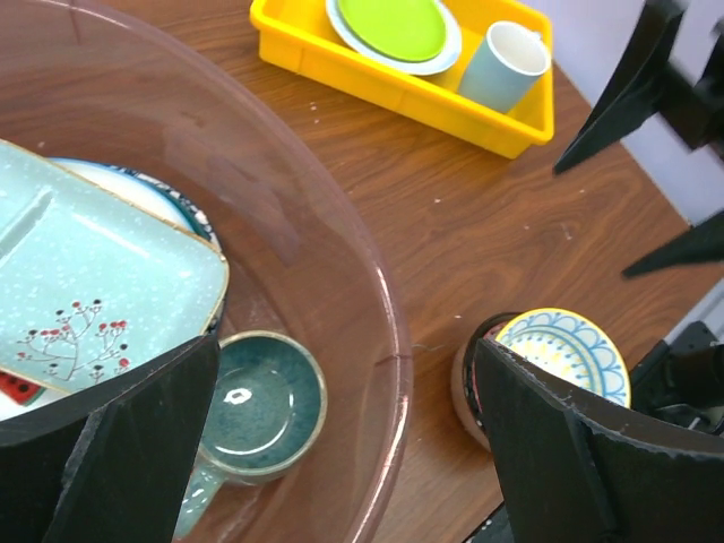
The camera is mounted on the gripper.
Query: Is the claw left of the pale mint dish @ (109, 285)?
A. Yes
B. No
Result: B
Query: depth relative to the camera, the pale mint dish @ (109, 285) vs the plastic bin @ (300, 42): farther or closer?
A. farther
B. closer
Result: B
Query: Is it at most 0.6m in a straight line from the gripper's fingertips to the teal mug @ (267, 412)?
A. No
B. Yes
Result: B
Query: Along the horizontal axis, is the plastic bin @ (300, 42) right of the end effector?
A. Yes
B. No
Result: B
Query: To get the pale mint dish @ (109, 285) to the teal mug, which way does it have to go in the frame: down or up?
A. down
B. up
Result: A
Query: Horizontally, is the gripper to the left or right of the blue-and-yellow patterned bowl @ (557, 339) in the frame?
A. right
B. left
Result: B
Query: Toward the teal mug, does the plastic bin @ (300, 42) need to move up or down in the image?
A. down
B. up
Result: A
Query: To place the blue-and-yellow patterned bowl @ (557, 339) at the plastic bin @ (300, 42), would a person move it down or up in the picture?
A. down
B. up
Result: B
